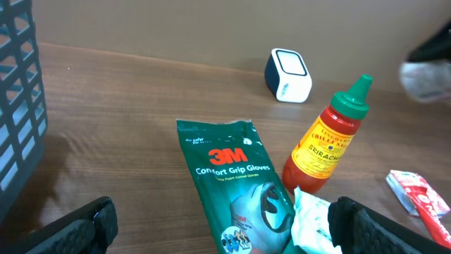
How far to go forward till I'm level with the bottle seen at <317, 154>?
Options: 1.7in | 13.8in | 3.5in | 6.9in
6.9in
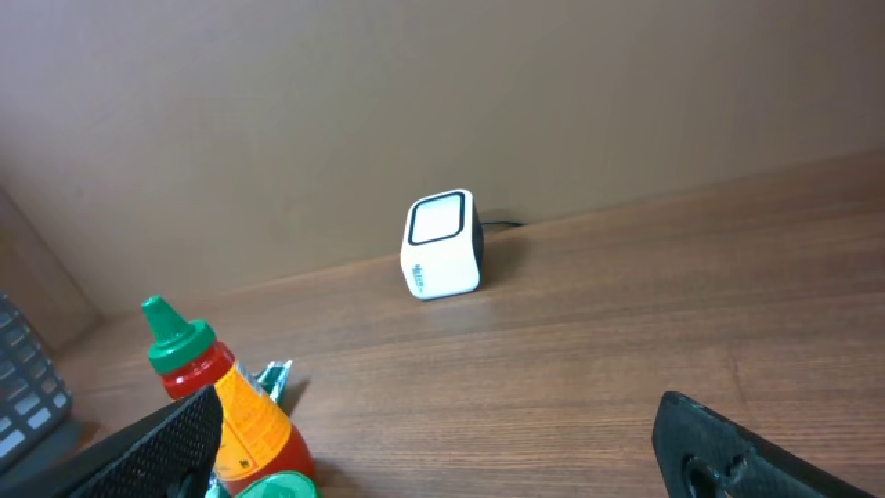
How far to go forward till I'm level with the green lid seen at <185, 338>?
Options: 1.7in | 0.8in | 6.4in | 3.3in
6.4in
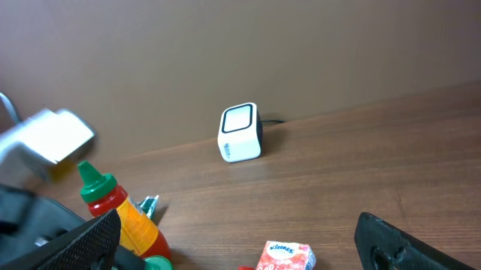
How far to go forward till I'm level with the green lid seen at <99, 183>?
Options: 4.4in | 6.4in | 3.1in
6.4in
